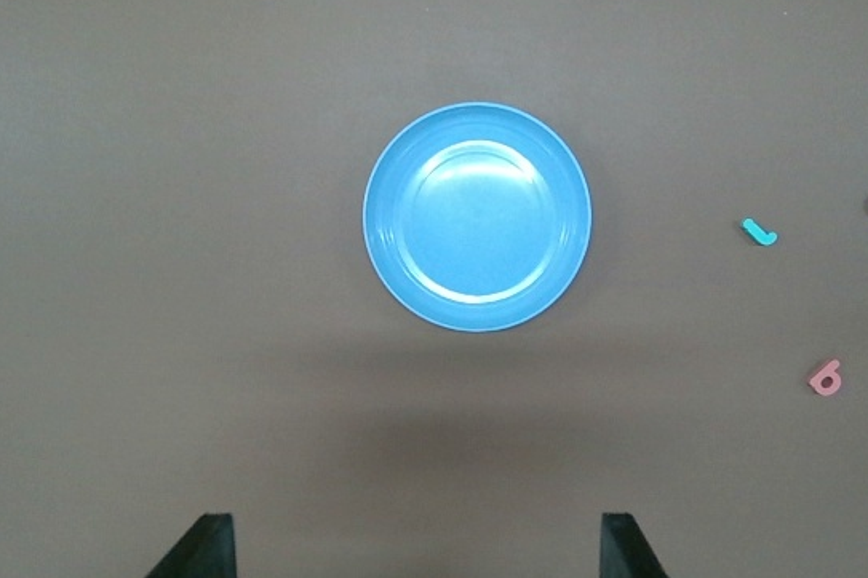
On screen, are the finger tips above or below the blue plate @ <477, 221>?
below
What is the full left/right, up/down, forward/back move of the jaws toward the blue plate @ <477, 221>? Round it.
1 inch right, 4 inches up, 16 inches forward
